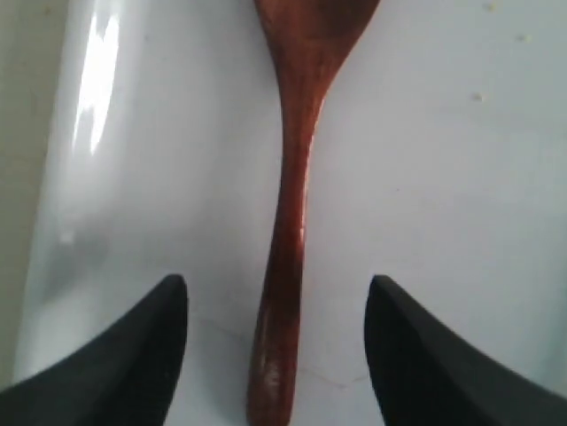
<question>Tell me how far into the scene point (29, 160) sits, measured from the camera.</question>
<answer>Point (29, 160) sits about 5.3 inches away.</answer>
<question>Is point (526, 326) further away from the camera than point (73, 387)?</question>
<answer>yes</answer>
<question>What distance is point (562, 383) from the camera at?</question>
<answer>The depth is 5.7 inches.</answer>
